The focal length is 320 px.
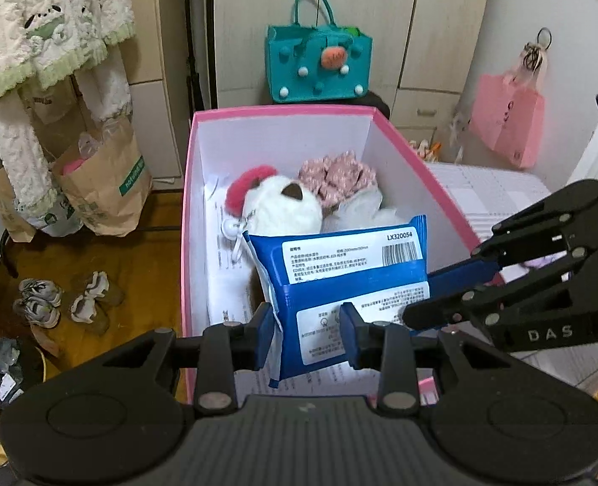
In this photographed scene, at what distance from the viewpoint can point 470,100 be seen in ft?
3.516

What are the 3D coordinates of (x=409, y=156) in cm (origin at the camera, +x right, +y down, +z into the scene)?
(10.3, -8.1, 27.3)

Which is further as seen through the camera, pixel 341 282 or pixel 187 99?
pixel 187 99

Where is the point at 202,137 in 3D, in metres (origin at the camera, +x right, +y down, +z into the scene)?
(-0.101, -0.110, 0.305)

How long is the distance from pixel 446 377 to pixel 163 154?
1270 millimetres

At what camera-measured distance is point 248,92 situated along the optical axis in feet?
3.072

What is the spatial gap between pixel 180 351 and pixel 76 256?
1272 millimetres

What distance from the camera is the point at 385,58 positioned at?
945mm

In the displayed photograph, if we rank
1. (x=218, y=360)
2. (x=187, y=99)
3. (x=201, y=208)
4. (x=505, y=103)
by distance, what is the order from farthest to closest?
(x=187, y=99)
(x=505, y=103)
(x=201, y=208)
(x=218, y=360)

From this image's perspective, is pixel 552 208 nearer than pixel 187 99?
Yes

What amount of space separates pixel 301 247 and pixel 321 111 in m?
0.210

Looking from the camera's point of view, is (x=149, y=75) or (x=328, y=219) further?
(x=149, y=75)

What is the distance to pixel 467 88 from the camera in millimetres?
1069

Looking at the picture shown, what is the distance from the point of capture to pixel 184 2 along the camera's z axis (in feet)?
2.719

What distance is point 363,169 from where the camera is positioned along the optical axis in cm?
31.6

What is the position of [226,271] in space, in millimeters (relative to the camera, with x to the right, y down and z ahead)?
(-68, 26, 289)

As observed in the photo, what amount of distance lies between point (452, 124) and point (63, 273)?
1.699 meters

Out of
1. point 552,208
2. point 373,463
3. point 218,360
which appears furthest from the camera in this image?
point 552,208

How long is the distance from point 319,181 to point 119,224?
83.6cm

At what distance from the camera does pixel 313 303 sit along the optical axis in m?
0.154

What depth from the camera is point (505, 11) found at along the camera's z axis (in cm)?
73.2

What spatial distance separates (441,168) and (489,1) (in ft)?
3.388

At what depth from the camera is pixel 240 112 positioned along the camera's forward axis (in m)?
0.296
